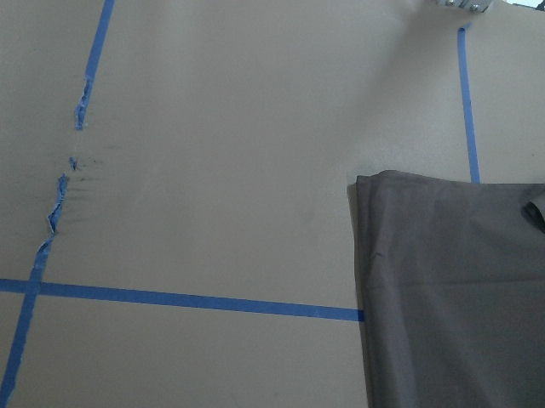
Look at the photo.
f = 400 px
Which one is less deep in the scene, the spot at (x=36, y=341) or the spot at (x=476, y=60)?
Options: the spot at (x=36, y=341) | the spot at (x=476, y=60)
the spot at (x=36, y=341)
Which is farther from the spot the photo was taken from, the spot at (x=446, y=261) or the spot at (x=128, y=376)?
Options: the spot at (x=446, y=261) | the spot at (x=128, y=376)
the spot at (x=446, y=261)
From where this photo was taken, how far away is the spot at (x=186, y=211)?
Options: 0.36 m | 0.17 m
0.36 m
